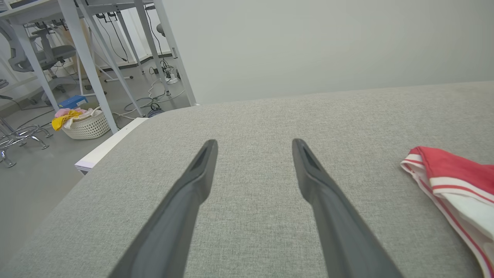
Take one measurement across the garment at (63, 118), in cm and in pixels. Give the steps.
Real size ≈ 17.1 cm
Edges: (52, 126), (76, 110)
Apparent size = √((76 - 52)² + (126 - 110)²) = 29 px
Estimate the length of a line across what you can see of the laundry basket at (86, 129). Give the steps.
Real size ≈ 13.1 cm
Edges: (81, 119), (91, 138)
Apparent size = √((91 - 81)² + (138 - 119)²) = 21 px
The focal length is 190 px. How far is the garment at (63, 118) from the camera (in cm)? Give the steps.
Depth = focal length · real size / apparent size = 190 · 17.1 / 29 = 112.0 cm
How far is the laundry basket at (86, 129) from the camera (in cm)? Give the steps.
Depth = focal length · real size / apparent size = 190 · 13.1 / 21 = 118.5 cm
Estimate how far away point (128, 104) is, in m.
1.592
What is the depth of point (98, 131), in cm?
116.8
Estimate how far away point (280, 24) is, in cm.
54.0
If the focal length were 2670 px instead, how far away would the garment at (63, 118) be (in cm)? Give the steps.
Depth = focal length · real size / apparent size = 2670 · 17.1 / 29 = 1574.4 cm
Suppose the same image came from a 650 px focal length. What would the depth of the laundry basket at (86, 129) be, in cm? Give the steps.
Depth = focal length · real size / apparent size = 650 · 13.1 / 21 = 405.5 cm
